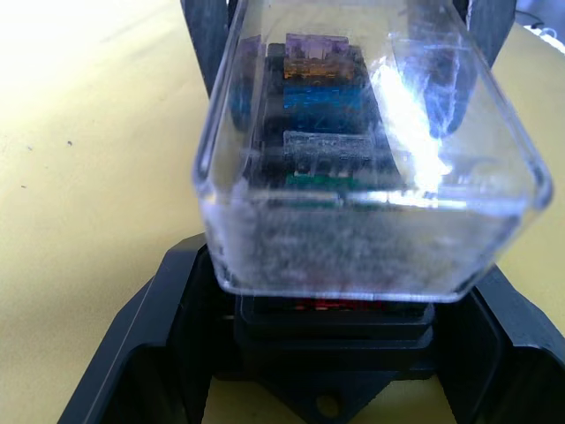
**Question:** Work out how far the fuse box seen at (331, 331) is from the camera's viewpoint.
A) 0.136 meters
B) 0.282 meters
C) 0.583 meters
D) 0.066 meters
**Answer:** D

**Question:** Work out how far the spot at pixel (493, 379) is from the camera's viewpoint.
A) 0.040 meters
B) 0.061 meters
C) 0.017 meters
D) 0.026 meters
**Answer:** B

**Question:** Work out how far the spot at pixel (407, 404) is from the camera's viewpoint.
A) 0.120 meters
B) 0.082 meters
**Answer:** B

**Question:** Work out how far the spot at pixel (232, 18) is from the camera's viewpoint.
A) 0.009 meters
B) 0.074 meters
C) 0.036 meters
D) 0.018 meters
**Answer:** B

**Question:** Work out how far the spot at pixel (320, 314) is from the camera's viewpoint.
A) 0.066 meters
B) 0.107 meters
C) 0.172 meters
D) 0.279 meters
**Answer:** A

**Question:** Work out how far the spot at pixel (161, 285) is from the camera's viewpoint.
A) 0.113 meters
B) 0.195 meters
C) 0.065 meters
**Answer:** C

